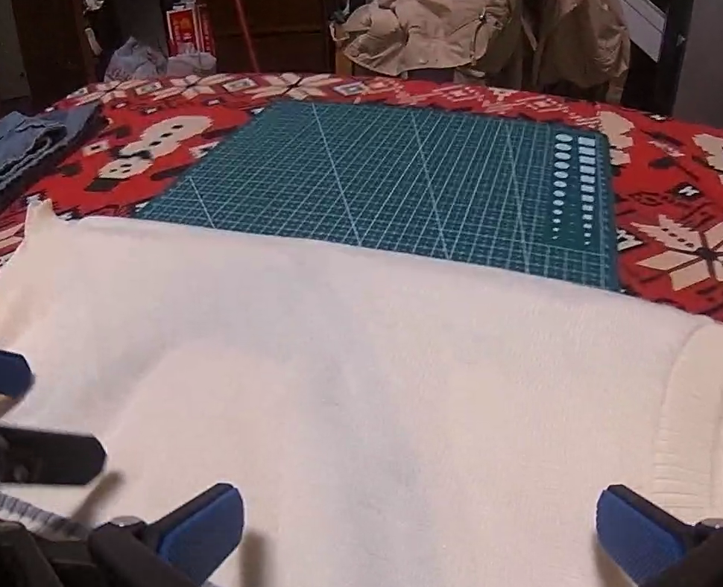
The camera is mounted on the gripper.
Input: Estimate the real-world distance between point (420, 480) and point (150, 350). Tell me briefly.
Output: Close to 5.2 inches.
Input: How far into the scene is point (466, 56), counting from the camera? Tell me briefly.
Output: Estimated at 38.7 inches.
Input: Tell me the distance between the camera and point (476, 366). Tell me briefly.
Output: Roughly 8.2 inches from the viewpoint.
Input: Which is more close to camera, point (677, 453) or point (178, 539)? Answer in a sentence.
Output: Point (178, 539) sits closer.
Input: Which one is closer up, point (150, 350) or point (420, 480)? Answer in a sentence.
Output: Pretty sure it's point (420, 480).
